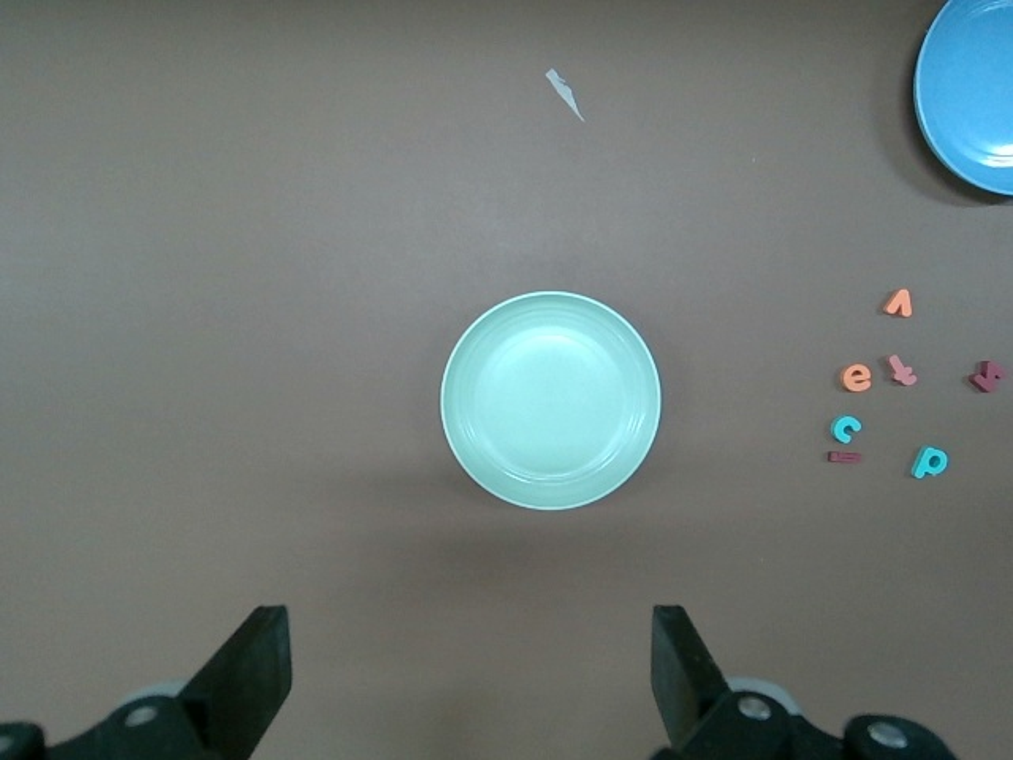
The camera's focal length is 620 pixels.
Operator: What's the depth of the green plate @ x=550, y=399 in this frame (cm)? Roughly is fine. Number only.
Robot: 57
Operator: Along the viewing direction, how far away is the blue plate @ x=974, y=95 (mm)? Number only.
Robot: 541
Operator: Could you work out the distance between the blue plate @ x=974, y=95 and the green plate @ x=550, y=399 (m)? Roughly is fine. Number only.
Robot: 0.46
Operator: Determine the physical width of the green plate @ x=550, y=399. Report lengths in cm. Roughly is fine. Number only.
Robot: 20
